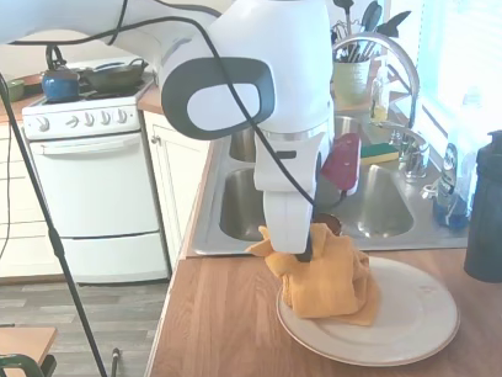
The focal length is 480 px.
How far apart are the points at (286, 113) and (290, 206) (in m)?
0.094
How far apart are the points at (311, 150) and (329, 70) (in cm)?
7.9
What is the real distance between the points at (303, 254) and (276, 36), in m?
0.310
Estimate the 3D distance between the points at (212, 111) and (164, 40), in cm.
12.7
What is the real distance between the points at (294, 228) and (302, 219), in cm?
1.4
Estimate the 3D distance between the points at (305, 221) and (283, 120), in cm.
10.7
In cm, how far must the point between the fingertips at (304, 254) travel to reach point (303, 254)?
1.4
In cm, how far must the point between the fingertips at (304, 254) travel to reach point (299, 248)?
14.8
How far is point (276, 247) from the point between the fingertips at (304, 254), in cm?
14.8
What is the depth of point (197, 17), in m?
0.520
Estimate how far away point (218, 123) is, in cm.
47.0
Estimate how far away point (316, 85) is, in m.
0.471
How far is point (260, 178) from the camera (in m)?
0.501
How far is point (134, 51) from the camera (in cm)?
54.1
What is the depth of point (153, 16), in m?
0.519
